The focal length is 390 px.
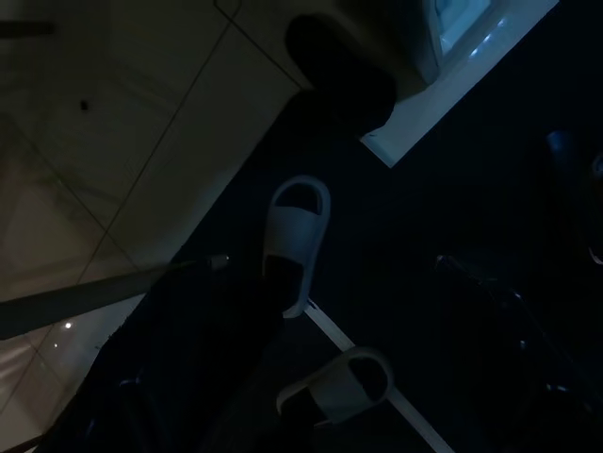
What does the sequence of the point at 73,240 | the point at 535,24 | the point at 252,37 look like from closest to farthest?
the point at 535,24 → the point at 252,37 → the point at 73,240

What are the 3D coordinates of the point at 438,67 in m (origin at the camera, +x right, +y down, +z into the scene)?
(0.169, -0.201, 0.489)

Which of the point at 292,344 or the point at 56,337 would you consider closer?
the point at 292,344

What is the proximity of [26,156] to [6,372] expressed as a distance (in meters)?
0.55

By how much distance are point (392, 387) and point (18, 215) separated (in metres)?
0.92

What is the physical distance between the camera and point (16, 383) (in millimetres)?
961

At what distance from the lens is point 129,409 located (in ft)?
0.22

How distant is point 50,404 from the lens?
929 millimetres

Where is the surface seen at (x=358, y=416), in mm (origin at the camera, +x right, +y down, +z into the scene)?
(89, 328, 655)

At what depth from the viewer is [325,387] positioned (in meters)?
0.64

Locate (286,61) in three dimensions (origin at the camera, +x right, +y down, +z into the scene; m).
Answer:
(-0.032, -0.264, 0.621)

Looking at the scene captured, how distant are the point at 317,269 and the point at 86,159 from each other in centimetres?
56.8

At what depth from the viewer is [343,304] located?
643 mm

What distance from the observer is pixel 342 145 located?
2.004ft

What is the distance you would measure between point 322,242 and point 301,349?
0.20 m

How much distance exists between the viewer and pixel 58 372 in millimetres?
902

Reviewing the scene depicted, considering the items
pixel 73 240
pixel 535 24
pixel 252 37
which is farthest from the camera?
pixel 73 240

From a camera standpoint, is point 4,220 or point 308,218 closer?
point 308,218

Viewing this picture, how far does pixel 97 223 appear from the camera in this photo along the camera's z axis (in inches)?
32.64

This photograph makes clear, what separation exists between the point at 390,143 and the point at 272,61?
0.24 m

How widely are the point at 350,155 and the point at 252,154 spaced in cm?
17.4

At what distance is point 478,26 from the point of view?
490 mm

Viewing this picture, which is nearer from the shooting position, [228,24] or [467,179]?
[467,179]
